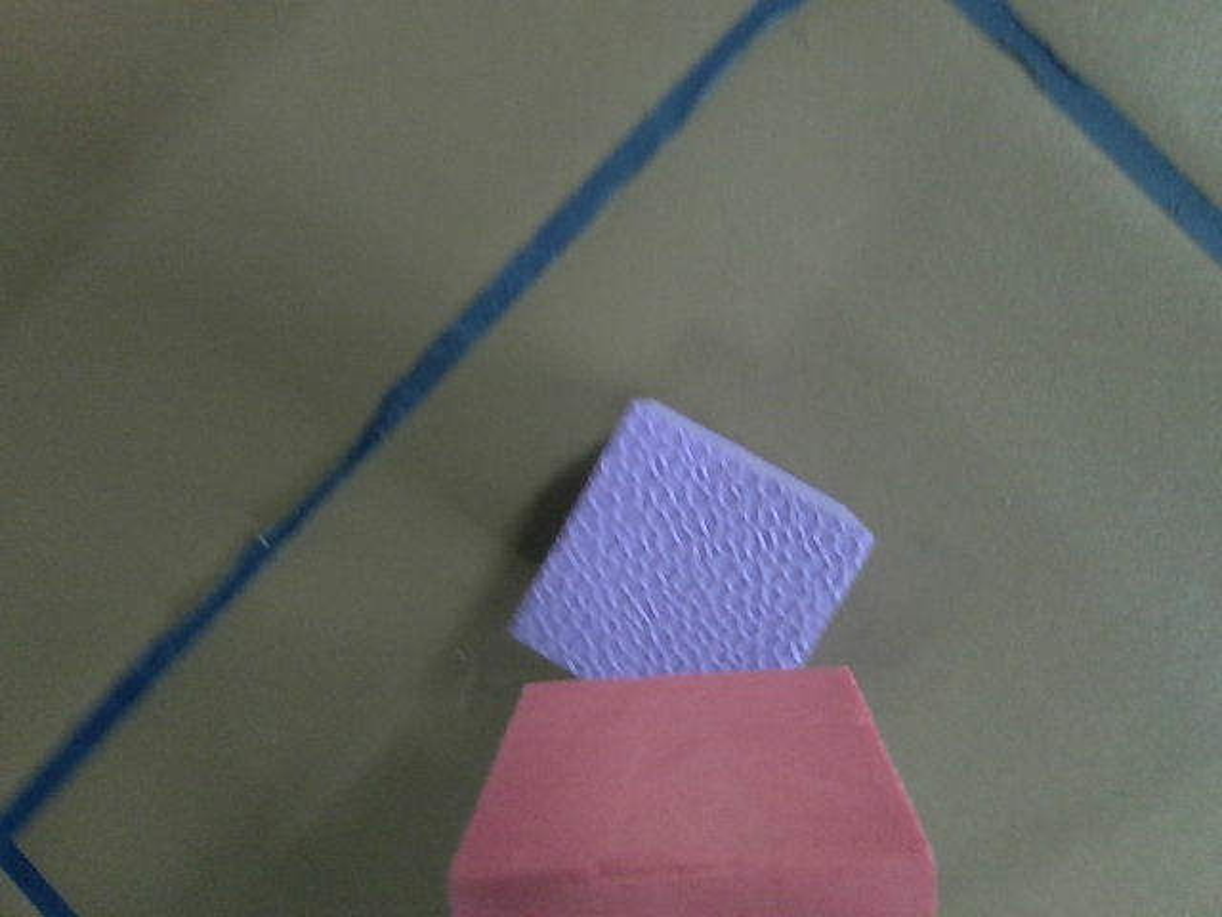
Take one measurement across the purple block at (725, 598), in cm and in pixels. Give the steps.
Actual size ~ 6.0 cm
Edges: (572, 514), (812, 647)
Apparent size = sqrt((812 - 572)**2 + (647 - 514)**2) = 274 px
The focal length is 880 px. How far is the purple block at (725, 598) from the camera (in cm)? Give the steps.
Distance from the camera = focal length * actual size / apparent size = 880 * 6.0 / 274 = 19.3 cm
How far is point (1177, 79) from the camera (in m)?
0.230
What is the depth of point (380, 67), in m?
0.261
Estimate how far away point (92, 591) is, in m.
0.283
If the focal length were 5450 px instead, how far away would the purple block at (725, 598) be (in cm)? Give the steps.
Distance from the camera = focal length * actual size / apparent size = 5450 * 6.0 / 274 = 119.3 cm
